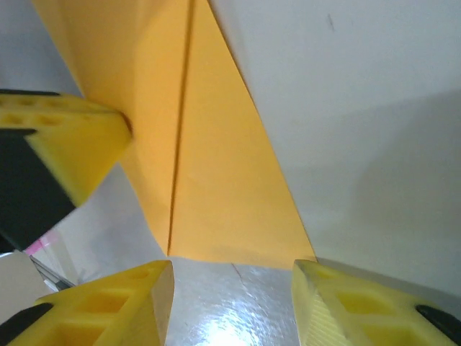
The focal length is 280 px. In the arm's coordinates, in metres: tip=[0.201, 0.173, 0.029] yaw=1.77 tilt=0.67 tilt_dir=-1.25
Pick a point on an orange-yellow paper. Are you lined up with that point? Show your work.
Orange-yellow paper: at (151, 59)
Where the gripper would land if it went straight down: (264, 241)
Gap right in the picture ≈ -0.052 m
Gap up in the picture ≈ 0.060 m
Picture right, in the arm's axes = (cos(yaw), sin(yaw)) = (cos(1.77), sin(1.77)) = (-0.198, 0.980)
Picture up, in the arm's axes = (-sin(yaw), cos(yaw)) = (-0.980, -0.198)
Move = gap right × picture right + gap up × picture up = -0.052 × (-0.198, 0.980) + 0.060 × (-0.980, -0.198) = (-0.049, -0.063) m
Goal = tip + move = (0.201, 0.173) + (-0.049, -0.063) = (0.152, 0.110) m
Length of the move = √((-0.049)² + (-0.063)²) = 0.080 m
Lined up (within 0.02 m)? 0.080 ≥ 0.02, so no
